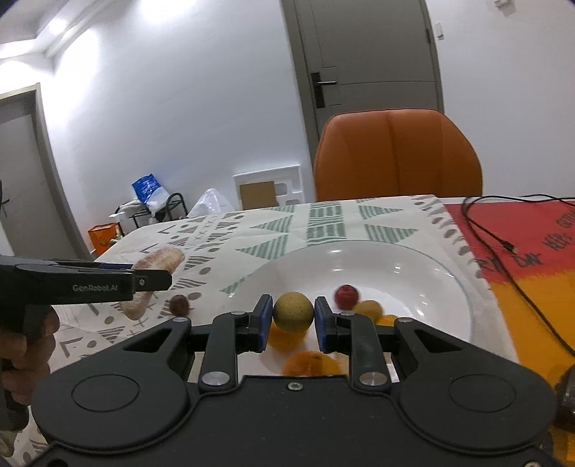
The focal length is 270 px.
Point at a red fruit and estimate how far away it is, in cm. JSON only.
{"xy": [346, 297], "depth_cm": 24.1}
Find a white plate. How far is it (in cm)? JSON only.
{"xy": [410, 284], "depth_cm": 23.6}
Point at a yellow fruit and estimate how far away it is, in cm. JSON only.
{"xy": [370, 308], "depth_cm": 21.4}
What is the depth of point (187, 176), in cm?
185.0
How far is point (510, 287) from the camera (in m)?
0.22
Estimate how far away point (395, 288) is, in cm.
24.4
